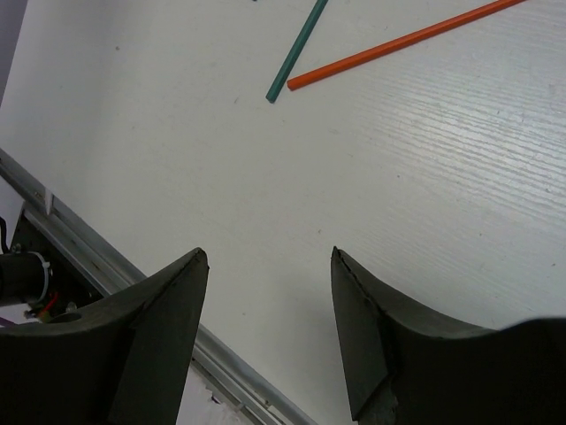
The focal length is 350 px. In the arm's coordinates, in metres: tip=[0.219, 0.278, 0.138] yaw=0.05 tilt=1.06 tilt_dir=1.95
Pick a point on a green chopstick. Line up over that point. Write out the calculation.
Green chopstick: pixel (303, 35)
Spot straight below the gripper: (358, 252)
Error right in the picture ≈ -0.038 m
Error up in the picture ≈ 0.174 m
Picture right, in the arm's axes = (cos(yaw), sin(yaw)) = (cos(0.05), sin(0.05)) = (0.999, 0.050)
Picture up, in the arm's axes = (-sin(yaw), cos(yaw)) = (-0.050, 0.999)
Move = error right × picture right + error up × picture up = -0.038 × (0.999, 0.050) + 0.174 × (-0.050, 0.999) = (-0.047, 0.172) m
Goal = tip + move = (0.219, 0.278) + (-0.047, 0.172) = (0.172, 0.450) m
Distance to move = √((-0.047)² + 0.172²) = 0.178 m
Already lined up (within 0.02 m)? 0.178 ≥ 0.02, so no
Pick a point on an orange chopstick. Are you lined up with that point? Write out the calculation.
Orange chopstick: pixel (408, 40)
Spot straight below the gripper: (358, 252)
Error right in the picture ≈ 0.041 m
Error up in the picture ≈ 0.148 m
Picture right, in the arm's axes = (cos(yaw), sin(yaw)) = (cos(0.05), sin(0.05)) = (0.999, 0.050)
Picture up, in the arm's axes = (-sin(yaw), cos(yaw)) = (-0.050, 0.999)
Move = error right × picture right + error up × picture up = 0.041 × (0.999, 0.050) + 0.148 × (-0.050, 0.999) = (0.034, 0.150) m
Goal = tip + move = (0.219, 0.278) + (0.034, 0.150) = (0.253, 0.428) m
Distance to move = √(0.034² + 0.150²) = 0.154 m
Lined up (within 0.02 m)? 0.154 ≥ 0.02, so no
